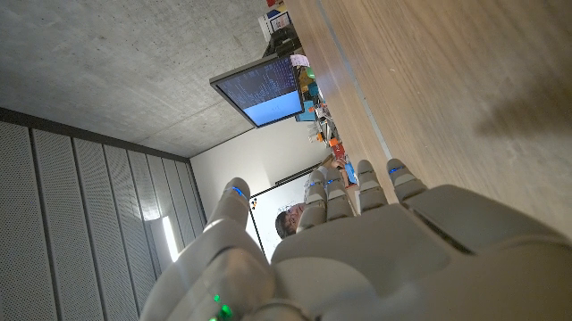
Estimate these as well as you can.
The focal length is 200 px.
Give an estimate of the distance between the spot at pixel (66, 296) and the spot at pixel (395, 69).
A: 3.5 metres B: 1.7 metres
B
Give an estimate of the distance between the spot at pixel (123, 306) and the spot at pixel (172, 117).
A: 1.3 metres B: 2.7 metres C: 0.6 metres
A
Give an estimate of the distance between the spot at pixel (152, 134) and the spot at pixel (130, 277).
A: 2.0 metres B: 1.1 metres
B
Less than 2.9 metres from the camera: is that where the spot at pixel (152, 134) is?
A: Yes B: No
A
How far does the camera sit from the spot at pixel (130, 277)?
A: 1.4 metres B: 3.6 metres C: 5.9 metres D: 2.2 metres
A
